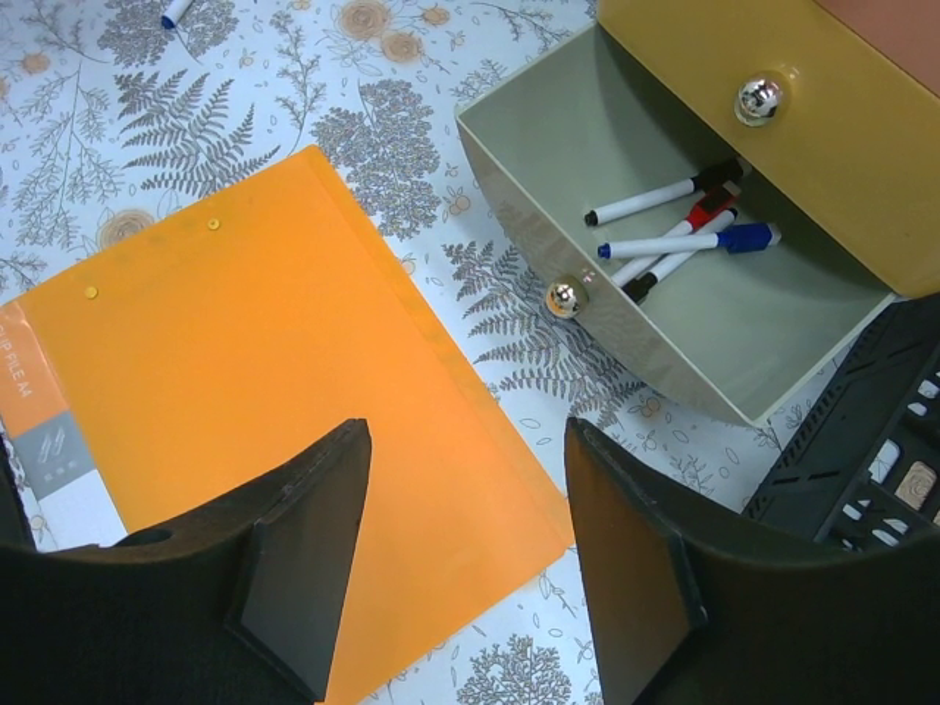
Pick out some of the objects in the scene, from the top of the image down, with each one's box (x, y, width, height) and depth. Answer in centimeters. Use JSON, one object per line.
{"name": "yellow drawer cabinet", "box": [599, 0, 341, 297], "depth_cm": 23.5}
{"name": "orange file folder", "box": [0, 148, 573, 557], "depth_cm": 35.2}
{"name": "black whiteboard marker", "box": [585, 157, 167, 69], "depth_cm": 36.0}
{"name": "black plastic basket", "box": [745, 295, 195, 256], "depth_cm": 25.0}

